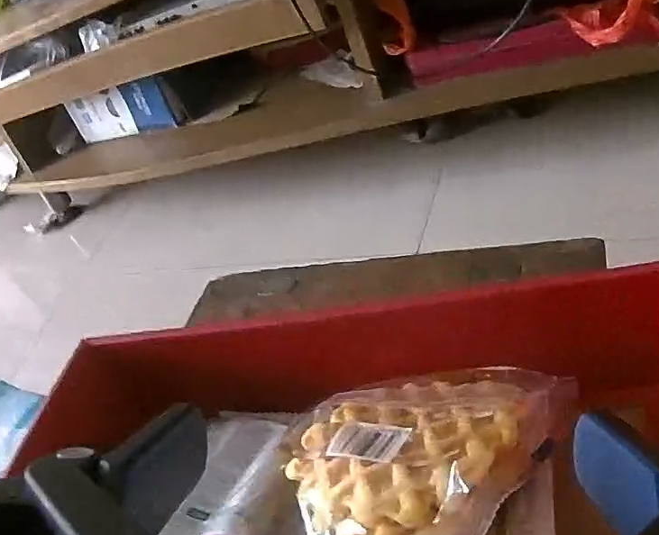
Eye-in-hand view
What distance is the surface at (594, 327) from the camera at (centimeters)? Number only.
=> 25.1
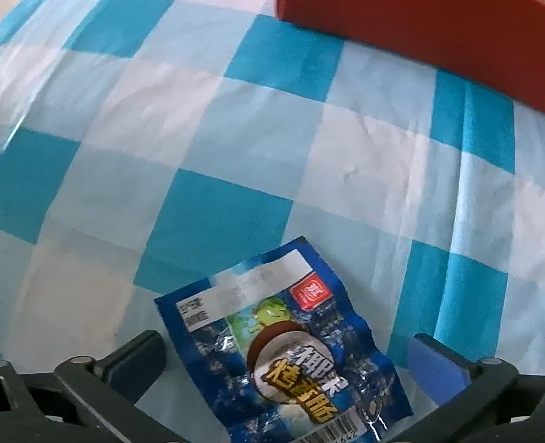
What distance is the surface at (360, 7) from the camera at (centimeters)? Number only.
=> 18.2
